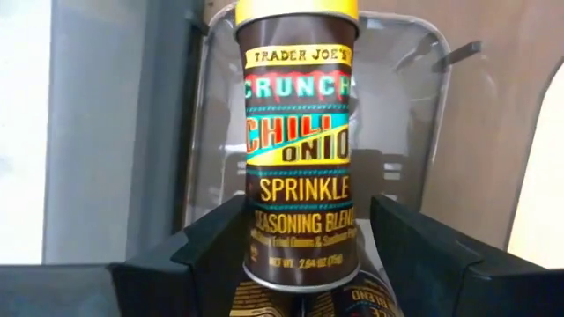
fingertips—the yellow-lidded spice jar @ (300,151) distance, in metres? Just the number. 0.030
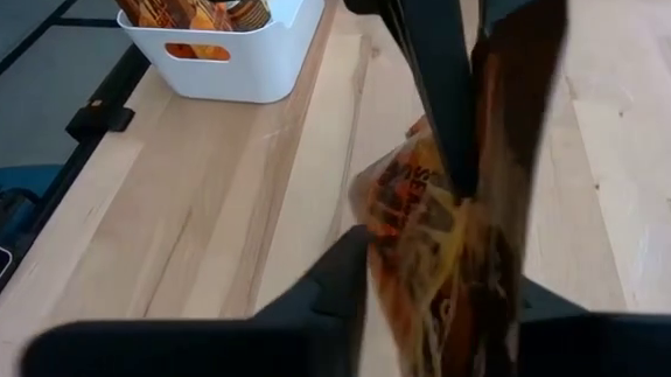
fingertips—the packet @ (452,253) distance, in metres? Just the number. 0.029
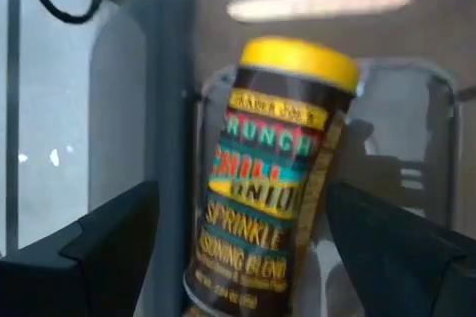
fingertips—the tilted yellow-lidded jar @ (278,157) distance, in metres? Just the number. 0.018
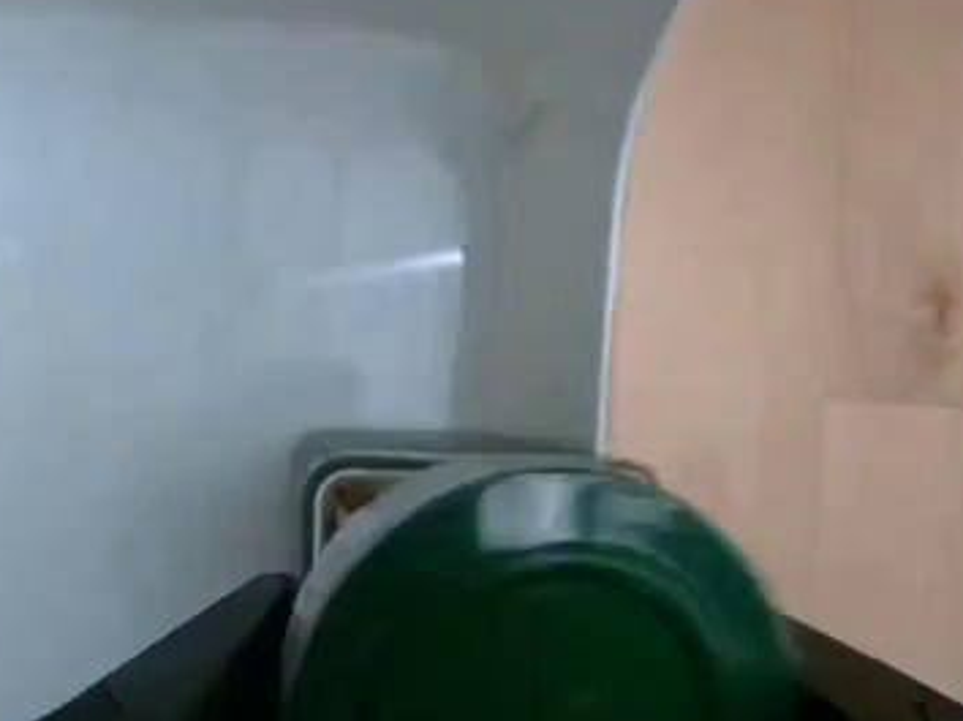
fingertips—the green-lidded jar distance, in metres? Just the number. 0.035
